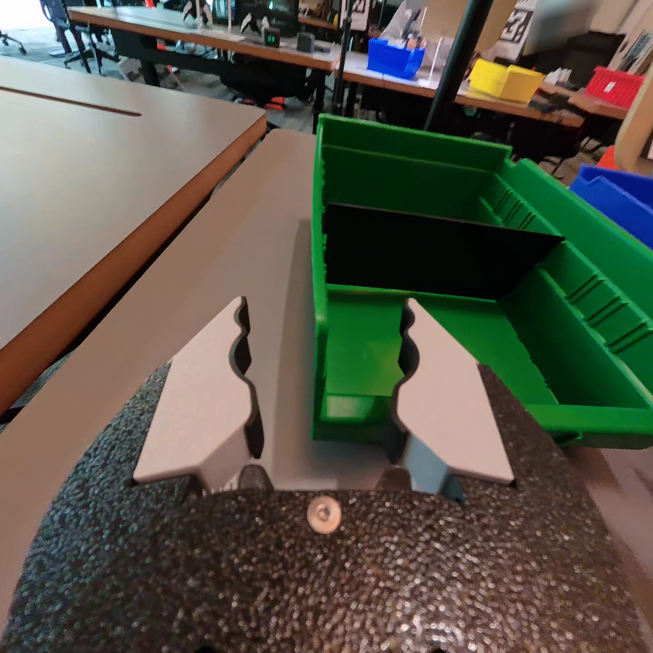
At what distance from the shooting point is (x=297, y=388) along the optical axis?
19.1 cm

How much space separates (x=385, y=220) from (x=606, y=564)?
0.662 ft

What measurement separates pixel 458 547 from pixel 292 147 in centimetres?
58.0

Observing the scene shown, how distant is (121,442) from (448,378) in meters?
0.09

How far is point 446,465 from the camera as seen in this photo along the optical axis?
62 mm

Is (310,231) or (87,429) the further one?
(310,231)

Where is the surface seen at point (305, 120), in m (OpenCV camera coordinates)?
(-0.232, -2.281, 3.040)

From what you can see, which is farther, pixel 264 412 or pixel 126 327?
pixel 126 327

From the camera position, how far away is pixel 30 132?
13.11 inches

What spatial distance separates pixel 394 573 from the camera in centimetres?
4.3

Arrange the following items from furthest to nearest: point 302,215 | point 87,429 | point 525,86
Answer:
point 525,86 → point 302,215 → point 87,429

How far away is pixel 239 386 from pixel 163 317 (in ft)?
0.55

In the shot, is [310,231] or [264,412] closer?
[264,412]

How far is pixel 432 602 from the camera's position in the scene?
0.133 ft

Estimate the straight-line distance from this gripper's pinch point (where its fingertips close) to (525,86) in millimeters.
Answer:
1889

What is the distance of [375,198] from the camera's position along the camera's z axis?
33.0 centimetres

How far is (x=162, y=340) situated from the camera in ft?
0.66

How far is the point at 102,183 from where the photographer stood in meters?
0.28

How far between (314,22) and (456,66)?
3071 millimetres

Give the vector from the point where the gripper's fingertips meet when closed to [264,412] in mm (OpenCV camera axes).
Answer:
(-40, 70, 24)

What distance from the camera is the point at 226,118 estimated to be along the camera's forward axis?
0.47m

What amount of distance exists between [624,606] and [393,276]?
0.754ft

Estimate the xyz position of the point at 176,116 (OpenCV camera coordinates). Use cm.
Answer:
(-23.9, -33.3, 43.5)

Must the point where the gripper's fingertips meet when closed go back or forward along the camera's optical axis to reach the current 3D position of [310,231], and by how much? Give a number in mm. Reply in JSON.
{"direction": "forward", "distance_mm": 172}

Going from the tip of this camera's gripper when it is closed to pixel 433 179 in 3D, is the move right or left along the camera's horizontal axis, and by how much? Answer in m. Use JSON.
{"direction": "right", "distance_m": 0.122}

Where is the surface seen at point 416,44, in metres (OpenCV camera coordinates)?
(0.480, -1.512, 1.467)

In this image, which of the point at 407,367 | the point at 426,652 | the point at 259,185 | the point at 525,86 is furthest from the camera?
the point at 525,86
